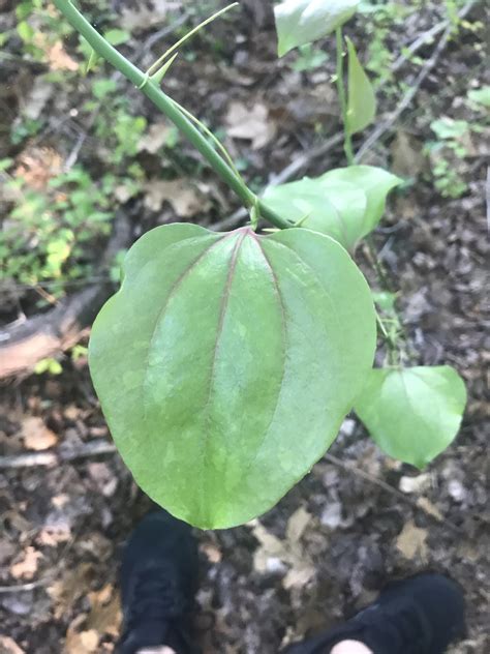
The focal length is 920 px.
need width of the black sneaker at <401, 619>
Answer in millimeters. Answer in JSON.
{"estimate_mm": 91}
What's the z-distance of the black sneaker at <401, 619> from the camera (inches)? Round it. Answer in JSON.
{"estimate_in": 47}
